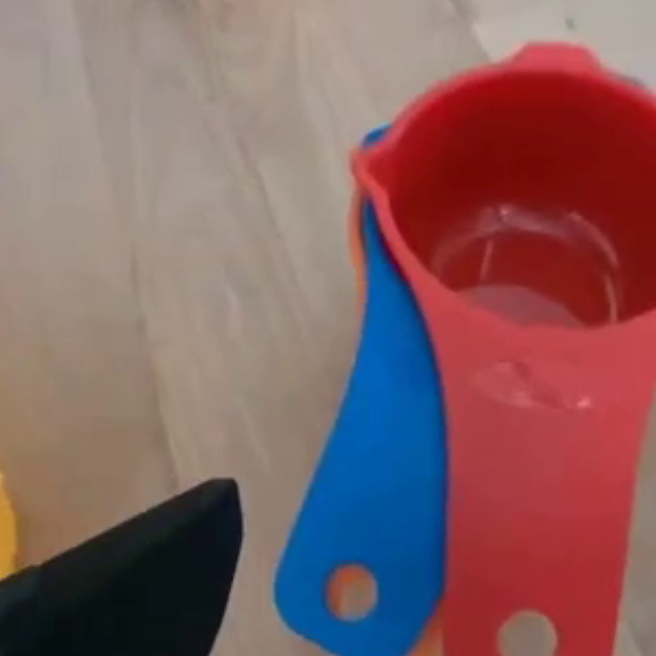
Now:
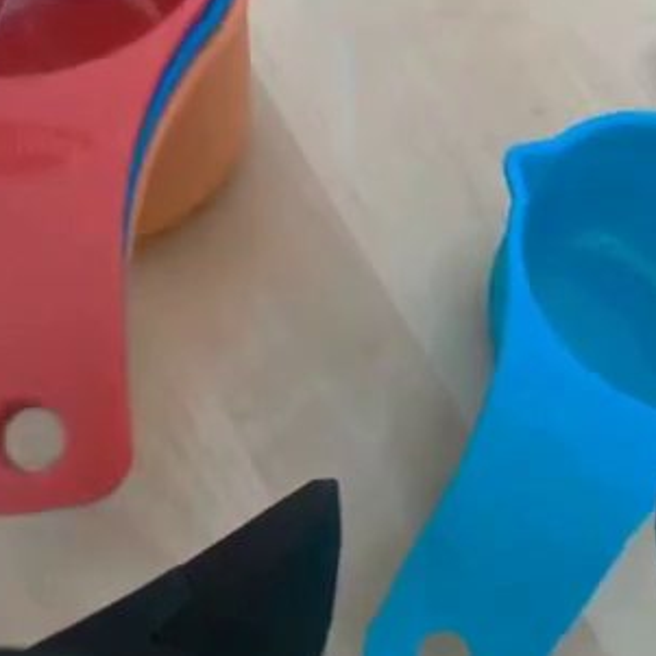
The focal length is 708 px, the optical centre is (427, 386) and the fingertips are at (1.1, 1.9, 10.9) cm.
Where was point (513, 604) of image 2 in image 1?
out of view
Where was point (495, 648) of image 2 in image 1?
out of view
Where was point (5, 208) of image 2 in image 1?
[551, 440]
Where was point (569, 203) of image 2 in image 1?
out of view
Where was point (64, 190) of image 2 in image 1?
[596, 429]
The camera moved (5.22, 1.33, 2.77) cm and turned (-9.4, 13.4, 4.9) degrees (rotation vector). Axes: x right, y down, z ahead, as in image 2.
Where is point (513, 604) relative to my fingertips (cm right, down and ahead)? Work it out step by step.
In image 1: out of view, so can't triangulate
Estimated depth ≈ 11.6 cm
Right of the camera = (x − centre x) × depth ÷ focal length = (513 − 427) × 11.6 ÷ 708 = 1.4 cm
Down from the camera = (y − centre y) × depth ÷ focal length = (604 − 386) × 11.6 ÷ 708 = 3.6 cm
From the fingertips = (right, down, depth) − fingertips = (1.4, 3.6, 11.6) − (1.1, 1.9, 10.9) = (0.3, 1.7, 0.7) cm
Between the fingers? no
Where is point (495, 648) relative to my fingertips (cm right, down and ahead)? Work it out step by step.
In image 1: out of view, so can't triangulate
Estimated depth ≈ 11.5 cm
Right of the camera = (x − centre x) × depth ÷ focal length = (495 − 427) × 11.5 ÷ 708 = 1.1 cm
Down from the camera = (y − centre y) × depth ÷ focal length = (648 − 386) × 11.5 ÷ 708 = 4.3 cm
From the fingertips = (right, down, depth) − fingertips = (1.1, 4.3, 11.5) − (1.1, 1.9, 10.9) = (0.0, 2.4, 0.6) cm
Between the fingers? no
